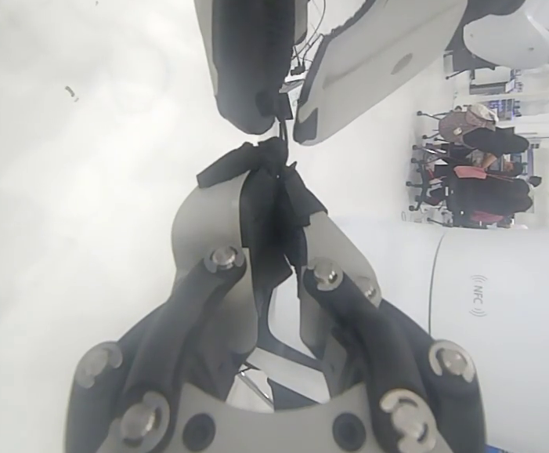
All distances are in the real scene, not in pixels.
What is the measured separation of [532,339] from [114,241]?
0.357 meters

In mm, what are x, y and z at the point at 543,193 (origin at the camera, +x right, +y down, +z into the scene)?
(3284, -441, 4151)

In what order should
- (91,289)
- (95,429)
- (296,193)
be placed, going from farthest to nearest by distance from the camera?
1. (91,289)
2. (296,193)
3. (95,429)

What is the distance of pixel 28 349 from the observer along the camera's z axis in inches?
10.20

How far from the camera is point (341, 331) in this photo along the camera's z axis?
3.25 inches

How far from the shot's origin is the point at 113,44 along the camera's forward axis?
276 mm

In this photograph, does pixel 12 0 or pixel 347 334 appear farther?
pixel 12 0

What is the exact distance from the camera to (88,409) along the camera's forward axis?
0.069m

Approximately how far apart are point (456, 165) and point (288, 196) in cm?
397.9

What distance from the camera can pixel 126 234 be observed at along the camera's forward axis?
0.308 metres

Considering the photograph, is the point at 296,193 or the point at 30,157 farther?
the point at 30,157

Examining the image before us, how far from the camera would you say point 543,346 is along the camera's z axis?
0.966 ft

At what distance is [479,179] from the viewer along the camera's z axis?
3451mm

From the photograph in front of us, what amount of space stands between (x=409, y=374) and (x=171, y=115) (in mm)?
321

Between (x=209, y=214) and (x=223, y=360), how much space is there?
3.8cm

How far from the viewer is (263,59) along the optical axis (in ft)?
0.293

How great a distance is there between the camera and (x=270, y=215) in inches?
4.79

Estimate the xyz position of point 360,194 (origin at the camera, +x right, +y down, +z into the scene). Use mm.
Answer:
(674, -270, 2669)

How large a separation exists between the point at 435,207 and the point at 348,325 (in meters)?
4.171

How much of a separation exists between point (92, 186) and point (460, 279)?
33.7 cm

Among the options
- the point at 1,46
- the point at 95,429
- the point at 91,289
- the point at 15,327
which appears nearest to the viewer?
the point at 95,429

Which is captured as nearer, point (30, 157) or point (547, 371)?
point (30, 157)

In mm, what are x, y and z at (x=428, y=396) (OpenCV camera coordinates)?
(30, 32, 71)
